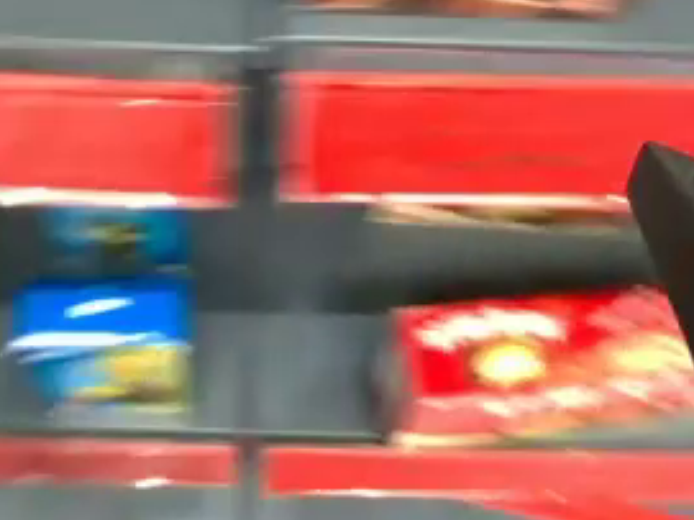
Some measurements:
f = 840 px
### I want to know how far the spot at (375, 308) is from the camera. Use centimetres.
~65.0 cm

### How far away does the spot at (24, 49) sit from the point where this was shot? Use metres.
~0.220 m

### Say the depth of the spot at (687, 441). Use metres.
~0.626 m

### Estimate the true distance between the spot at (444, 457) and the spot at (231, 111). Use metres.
~0.435 m

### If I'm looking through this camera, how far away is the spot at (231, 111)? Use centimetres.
~23.2 cm

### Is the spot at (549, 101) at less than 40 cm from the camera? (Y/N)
Y

